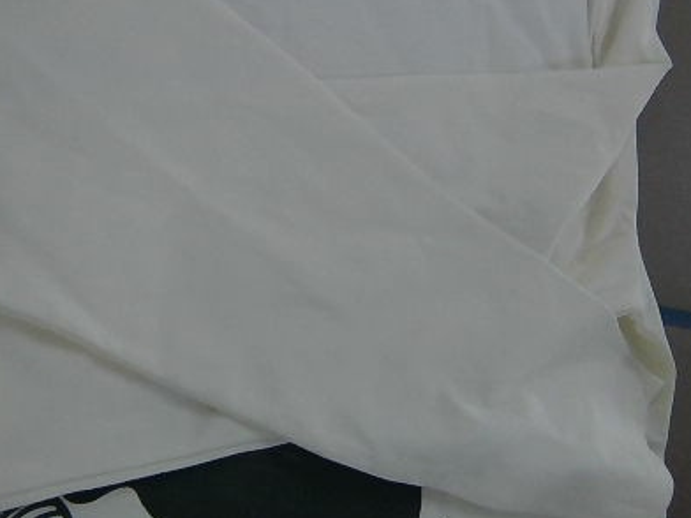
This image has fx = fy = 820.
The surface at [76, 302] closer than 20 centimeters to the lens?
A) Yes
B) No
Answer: B
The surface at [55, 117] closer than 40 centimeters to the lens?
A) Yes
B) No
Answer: A
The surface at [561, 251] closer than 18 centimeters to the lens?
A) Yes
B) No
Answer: B
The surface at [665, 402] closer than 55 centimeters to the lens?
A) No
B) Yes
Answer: B
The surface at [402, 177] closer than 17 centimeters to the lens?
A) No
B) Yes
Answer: A
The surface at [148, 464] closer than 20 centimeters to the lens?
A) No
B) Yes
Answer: A
